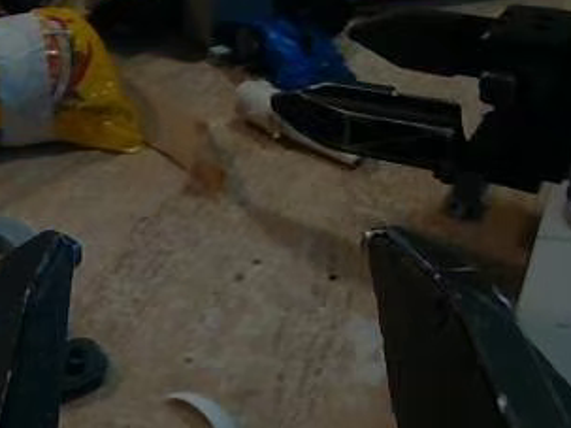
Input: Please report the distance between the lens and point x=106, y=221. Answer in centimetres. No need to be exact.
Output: 32 centimetres
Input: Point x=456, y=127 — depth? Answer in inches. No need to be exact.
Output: 11 inches
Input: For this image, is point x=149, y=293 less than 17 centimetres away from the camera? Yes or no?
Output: no
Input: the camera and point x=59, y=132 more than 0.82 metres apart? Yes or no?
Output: no
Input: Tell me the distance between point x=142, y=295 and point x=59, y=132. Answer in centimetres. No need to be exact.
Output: 10 centimetres
